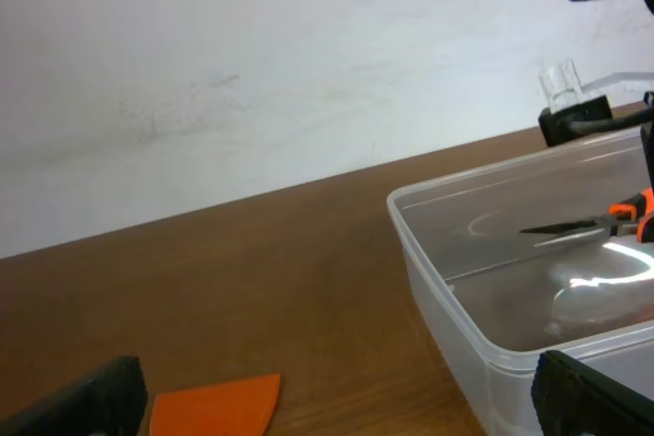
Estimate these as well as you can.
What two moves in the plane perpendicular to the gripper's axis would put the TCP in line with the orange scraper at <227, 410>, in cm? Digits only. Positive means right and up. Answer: [-8.1, -17.1]
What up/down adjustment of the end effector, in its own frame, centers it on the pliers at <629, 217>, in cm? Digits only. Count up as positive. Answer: -5.7
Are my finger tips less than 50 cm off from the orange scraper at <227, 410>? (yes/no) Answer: Yes
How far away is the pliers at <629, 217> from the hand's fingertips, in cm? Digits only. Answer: 31.1
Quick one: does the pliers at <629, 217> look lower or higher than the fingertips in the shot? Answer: Higher
